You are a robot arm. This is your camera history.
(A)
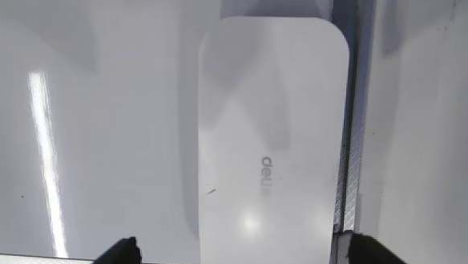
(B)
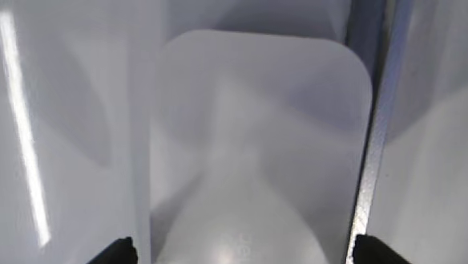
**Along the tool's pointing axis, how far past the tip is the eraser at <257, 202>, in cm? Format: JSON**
{"value_cm": 0.8}

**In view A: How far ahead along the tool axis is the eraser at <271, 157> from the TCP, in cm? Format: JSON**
{"value_cm": 5.9}

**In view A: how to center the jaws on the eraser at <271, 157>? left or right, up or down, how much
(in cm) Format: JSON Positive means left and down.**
{"left_cm": -1.4, "down_cm": -1.1}

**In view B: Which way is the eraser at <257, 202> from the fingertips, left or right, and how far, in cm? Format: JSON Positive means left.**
{"left_cm": -0.5}

